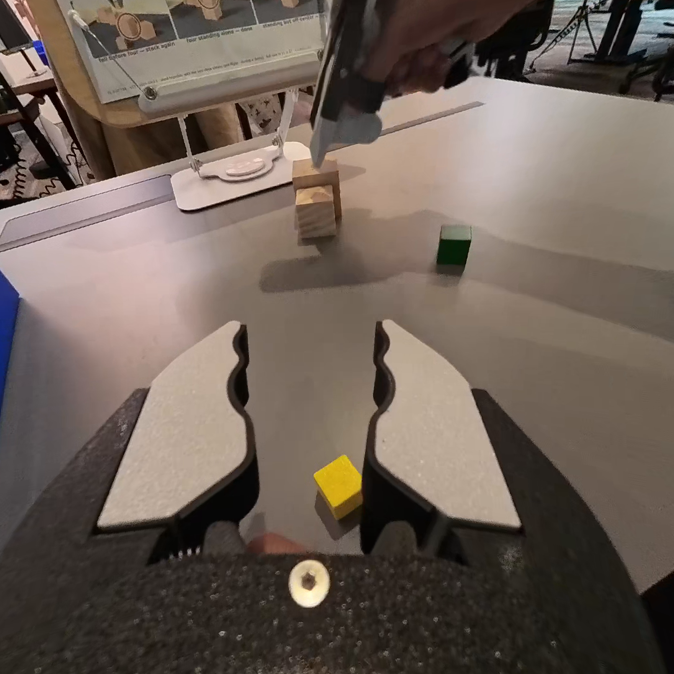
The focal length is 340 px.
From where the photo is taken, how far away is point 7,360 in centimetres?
26.9

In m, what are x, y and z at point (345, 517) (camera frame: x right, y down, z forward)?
(0.003, 0.094, 0.173)

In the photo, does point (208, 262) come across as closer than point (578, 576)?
No

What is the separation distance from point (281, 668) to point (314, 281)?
11.55 inches

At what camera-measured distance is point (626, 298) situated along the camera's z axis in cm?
27.0

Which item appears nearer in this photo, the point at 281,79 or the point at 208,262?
the point at 208,262

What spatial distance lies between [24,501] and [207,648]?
237 millimetres

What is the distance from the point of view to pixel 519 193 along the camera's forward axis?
1.306 feet

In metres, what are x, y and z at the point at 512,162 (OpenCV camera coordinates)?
(0.218, -0.221, 0.455)

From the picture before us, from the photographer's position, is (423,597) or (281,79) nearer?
(423,597)

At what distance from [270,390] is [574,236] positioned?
1.017ft

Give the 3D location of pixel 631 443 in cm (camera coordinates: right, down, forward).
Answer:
(15.6, 5.8, 19.2)

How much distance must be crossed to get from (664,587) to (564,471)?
2.09 inches

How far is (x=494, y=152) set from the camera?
1.583 ft

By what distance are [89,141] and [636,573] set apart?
6.122 ft

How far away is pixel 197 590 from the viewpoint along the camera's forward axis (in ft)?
0.149

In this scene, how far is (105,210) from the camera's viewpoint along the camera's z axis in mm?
483

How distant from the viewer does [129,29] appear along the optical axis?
1.091 feet

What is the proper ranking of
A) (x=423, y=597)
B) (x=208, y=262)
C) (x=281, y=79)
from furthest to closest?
(x=281, y=79)
(x=208, y=262)
(x=423, y=597)

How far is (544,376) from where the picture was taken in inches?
8.90

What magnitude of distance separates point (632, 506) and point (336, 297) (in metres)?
0.225

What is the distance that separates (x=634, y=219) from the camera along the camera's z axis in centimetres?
34.0

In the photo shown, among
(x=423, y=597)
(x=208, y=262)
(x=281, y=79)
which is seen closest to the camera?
(x=423, y=597)
